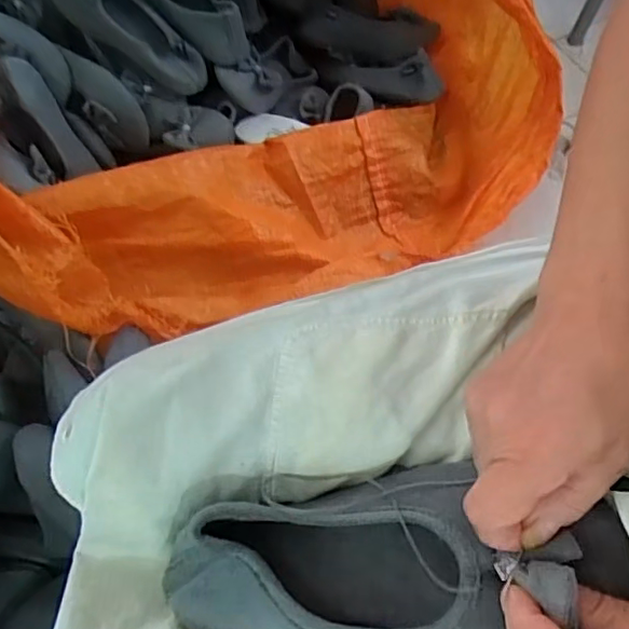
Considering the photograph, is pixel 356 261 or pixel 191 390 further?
pixel 356 261

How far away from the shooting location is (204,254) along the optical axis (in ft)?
2.632

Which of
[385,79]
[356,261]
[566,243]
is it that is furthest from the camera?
[385,79]

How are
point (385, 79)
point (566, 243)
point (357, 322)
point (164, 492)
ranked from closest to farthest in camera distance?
point (566, 243) < point (164, 492) < point (357, 322) < point (385, 79)

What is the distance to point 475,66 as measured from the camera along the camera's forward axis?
1.021 m

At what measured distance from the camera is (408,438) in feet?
1.152

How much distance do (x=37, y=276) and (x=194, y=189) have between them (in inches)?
9.03

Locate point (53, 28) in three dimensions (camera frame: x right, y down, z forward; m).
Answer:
(-0.375, -0.411, 0.875)

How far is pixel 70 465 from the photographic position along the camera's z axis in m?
0.354

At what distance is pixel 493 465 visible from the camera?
10.66 inches

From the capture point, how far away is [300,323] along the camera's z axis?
14.74 inches

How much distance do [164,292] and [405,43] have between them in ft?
2.060

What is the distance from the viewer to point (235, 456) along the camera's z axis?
1.125 ft

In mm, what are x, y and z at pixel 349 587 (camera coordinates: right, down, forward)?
(19, 149, 333)

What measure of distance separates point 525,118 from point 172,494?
0.835m

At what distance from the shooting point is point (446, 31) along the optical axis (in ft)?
3.474

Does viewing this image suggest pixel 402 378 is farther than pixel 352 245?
No

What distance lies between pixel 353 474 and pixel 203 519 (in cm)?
8.7

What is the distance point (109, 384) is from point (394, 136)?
65.4 centimetres

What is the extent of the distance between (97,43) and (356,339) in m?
0.738

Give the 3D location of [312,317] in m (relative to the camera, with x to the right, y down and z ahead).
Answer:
(-0.001, 0.002, 0.377)

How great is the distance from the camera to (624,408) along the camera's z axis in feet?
0.874

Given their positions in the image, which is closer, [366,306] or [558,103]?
[366,306]
